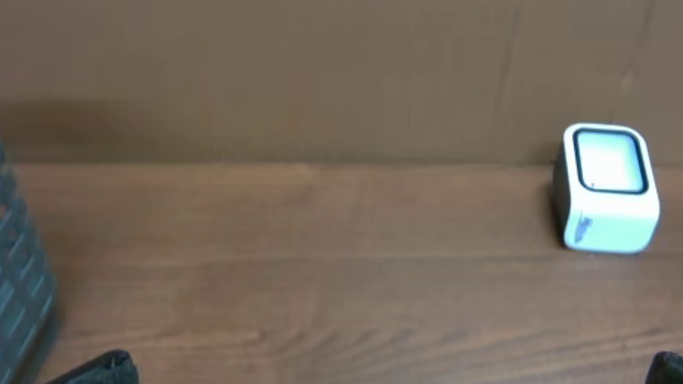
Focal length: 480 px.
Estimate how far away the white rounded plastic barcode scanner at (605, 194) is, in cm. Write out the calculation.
Physical size ≈ 13.8 cm
Edge pixels: (605, 124), (605, 251)
Apparent size = 251 - 124 = 127 px
Depth = focal length × physical size / apparent size = 480 × 13.8 / 127 = 52.2 cm
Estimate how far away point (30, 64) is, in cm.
54.1
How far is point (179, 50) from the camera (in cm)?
53.2
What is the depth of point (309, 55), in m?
0.537
